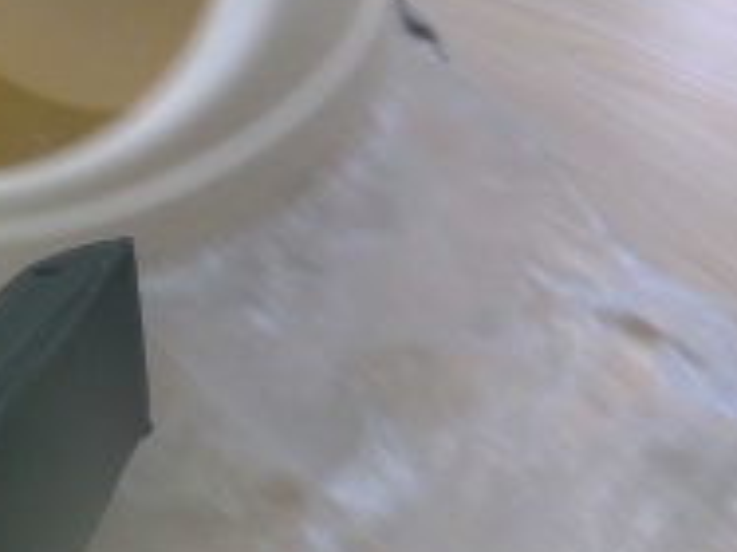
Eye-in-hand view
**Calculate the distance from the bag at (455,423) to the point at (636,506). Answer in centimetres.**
around 6.3 cm

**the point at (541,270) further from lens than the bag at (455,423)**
yep

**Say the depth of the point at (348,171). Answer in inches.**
around 7.1 in

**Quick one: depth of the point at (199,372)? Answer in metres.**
around 0.186 m

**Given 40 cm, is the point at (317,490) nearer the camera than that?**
yep

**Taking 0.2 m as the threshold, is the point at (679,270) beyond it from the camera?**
yep

